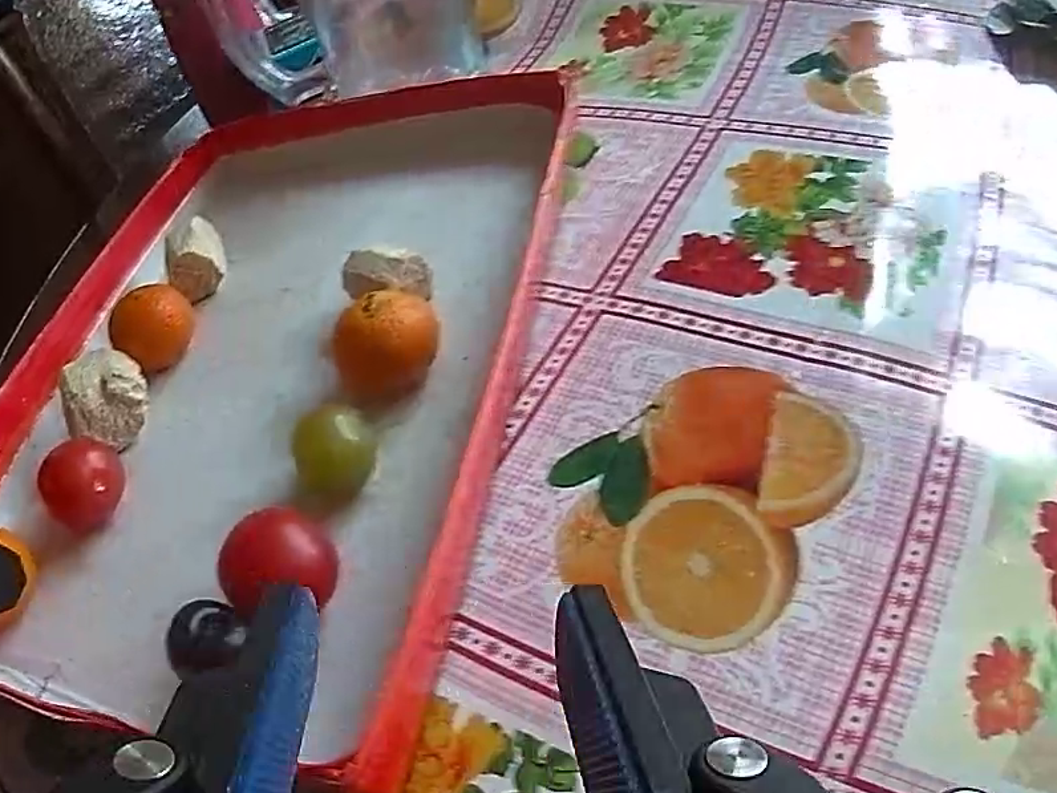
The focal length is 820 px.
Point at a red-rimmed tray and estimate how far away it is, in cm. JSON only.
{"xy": [453, 172], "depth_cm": 35.7}
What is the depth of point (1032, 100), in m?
0.271
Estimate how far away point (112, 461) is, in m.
0.269
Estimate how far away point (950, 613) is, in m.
0.162
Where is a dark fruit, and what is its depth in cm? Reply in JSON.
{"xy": [209, 632], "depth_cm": 19.9}
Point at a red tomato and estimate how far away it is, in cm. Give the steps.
Location: (275, 543)
Opposite edges: (217, 568), (335, 550)
Size in pixels = √((335 - 217)² + (568 - 550)²) = 119 px
Physical size ≈ 3.2 cm
Depth = focal length × physical size / size in pixels = 820 × 3.2 / 119 = 22.1 cm
